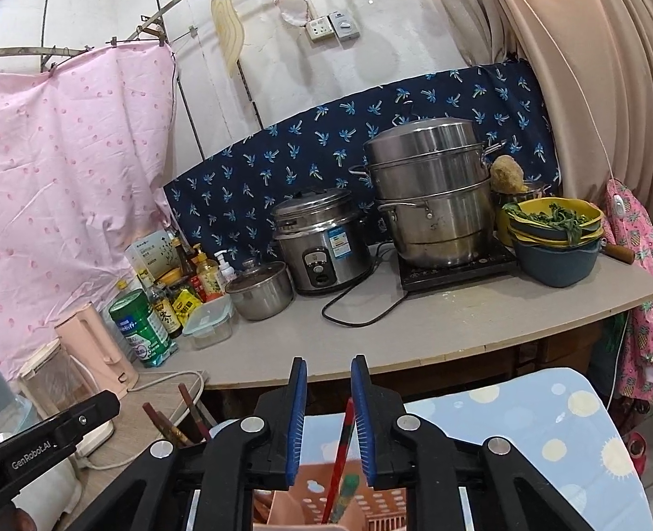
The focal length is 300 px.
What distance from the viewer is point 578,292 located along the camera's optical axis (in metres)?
0.448

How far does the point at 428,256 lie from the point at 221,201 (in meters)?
0.805

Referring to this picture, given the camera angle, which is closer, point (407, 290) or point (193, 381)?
point (193, 381)

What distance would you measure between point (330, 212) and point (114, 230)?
764 mm

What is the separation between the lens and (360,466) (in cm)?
21.1

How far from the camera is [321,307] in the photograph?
762 millimetres

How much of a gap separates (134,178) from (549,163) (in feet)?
4.602

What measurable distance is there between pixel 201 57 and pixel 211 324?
109.5 centimetres

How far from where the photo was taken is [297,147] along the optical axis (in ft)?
3.114

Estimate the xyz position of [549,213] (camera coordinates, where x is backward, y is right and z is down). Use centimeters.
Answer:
(-57.3, 54.3, -14.2)

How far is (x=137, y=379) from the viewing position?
633 millimetres

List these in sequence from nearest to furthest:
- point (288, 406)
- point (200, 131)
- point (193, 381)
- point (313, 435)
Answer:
1. point (288, 406)
2. point (313, 435)
3. point (193, 381)
4. point (200, 131)

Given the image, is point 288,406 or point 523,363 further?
point 523,363

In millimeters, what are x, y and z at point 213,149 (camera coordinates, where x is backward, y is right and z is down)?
(-1107, -460, -484)

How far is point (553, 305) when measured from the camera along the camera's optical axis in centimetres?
45.0

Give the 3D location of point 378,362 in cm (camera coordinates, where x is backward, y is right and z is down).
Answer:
(-49.5, 9.1, 16.7)

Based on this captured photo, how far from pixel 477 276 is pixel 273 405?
65.1 cm

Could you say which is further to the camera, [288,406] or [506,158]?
[506,158]

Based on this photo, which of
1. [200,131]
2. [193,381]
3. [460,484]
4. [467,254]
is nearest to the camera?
[460,484]

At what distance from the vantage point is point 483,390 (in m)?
0.385

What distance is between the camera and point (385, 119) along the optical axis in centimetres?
86.6

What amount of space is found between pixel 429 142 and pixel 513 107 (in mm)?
482

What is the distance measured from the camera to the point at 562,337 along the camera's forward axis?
1.692ft
